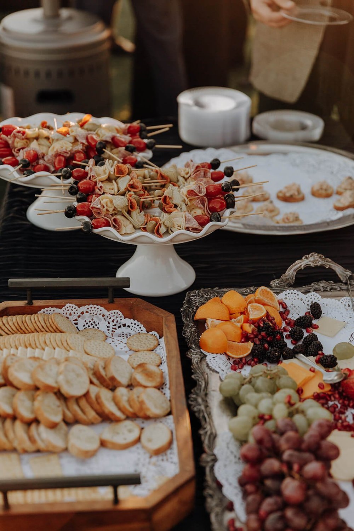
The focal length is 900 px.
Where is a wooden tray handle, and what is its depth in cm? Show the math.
Location: (70, 284)
Opposite edges: (8, 285), (129, 284)
Size in the image = sqrt((129 - 8)**2 + (285 - 284)**2) = 121 px
True size ~ 19.3 cm
Depth = focal length * true size / size in the image = 900 * 19.3 / 121 = 143.6 cm
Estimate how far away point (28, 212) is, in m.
1.910
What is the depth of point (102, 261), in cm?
174.3
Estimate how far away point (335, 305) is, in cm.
151.8
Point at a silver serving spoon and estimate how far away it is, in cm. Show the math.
Location: (326, 375)
Opposite edges: (295, 354), (341, 381)
Size in the image = sqrt((341 - 295)**2 + (381 - 354)**2) = 53 px
True size ~ 7.6 cm
Depth = focal length * true size / size in the image = 900 * 7.6 / 53 = 129.1 cm
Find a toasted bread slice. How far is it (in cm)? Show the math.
Location: (120, 435)
Opposite edges: (101, 440), (140, 429)
Size in the image = sqrt((140 - 101)**2 + (440 - 429)**2) = 41 px
True size ~ 5.5 cm
Depth = focal length * true size / size in the image = 900 * 5.5 / 41 = 120.7 cm
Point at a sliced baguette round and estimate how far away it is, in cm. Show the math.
Location: (47, 409)
Opposite edges: (40, 390), (55, 426)
Size in the image = sqrt((55 - 40)**2 + (426 - 390)**2) = 39 px
True size ~ 5.1 cm
Depth = focal length * true size / size in the image = 900 * 5.1 / 39 = 117.7 cm
